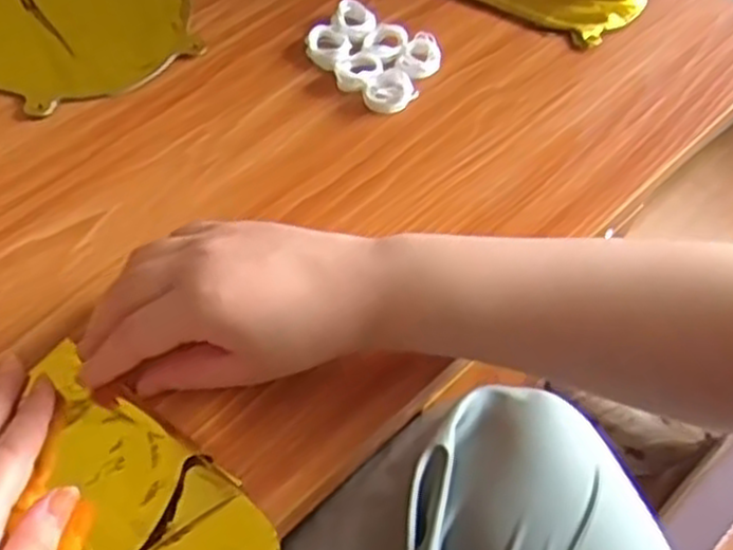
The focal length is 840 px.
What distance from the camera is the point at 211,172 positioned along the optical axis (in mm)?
495

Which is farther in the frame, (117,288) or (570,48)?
(570,48)

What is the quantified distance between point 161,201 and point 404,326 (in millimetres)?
177

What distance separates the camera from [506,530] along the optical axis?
54.9 cm

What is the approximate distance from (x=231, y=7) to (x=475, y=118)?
184 millimetres

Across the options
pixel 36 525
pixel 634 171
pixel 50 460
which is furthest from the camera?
pixel 634 171

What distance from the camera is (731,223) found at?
141.4 cm

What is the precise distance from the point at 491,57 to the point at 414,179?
0.112 metres

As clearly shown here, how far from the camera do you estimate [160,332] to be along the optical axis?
377 mm

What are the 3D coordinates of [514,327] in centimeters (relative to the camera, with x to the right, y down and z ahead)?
(6.9, 2.4, 39.2)

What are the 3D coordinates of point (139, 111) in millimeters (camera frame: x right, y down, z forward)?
(-140, -101, 512)

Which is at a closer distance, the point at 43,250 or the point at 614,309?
the point at 614,309

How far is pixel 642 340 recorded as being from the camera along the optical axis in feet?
1.289

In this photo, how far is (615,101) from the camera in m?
0.549

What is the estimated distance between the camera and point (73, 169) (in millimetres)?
487

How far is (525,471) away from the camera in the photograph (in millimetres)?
562

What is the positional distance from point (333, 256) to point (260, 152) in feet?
0.455

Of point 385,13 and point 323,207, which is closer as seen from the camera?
point 323,207

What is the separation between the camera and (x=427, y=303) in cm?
38.6

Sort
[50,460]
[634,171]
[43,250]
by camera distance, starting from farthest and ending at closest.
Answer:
[634,171] → [43,250] → [50,460]

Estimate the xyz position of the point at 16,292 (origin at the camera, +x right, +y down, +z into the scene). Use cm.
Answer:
(-18.7, 0.9, 44.1)

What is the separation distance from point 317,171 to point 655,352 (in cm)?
22.2

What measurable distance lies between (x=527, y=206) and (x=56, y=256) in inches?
10.90
